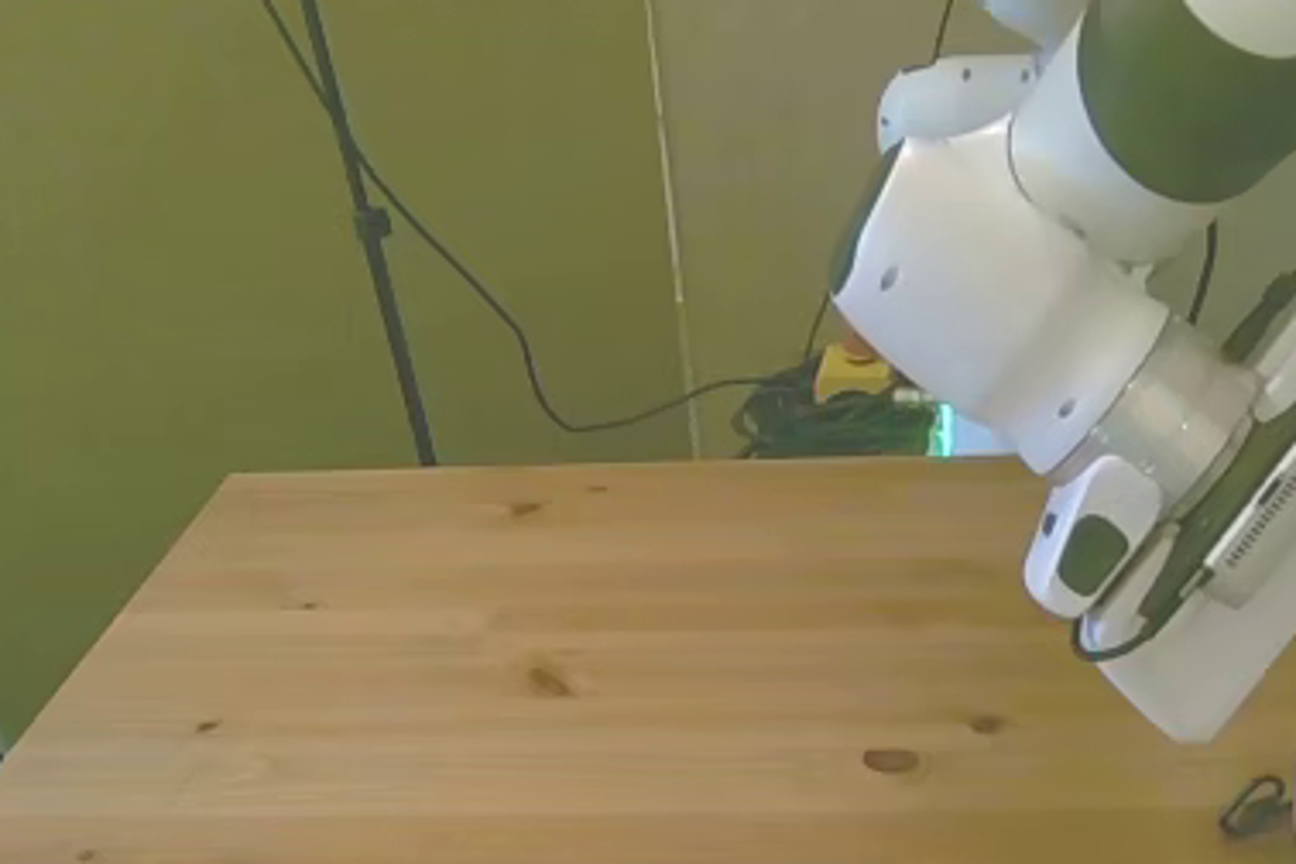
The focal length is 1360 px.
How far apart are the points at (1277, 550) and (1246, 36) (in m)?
0.201
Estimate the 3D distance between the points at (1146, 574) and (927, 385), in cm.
11.8
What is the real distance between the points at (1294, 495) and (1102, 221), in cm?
13.7
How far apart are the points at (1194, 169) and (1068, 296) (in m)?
0.065
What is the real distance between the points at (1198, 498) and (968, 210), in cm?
14.8
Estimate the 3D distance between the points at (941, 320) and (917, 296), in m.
0.013
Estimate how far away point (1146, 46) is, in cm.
49.2
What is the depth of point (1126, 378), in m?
0.548
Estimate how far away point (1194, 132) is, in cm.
49.7
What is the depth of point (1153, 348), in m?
0.537
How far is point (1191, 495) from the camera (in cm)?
55.1
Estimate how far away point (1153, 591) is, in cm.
56.4
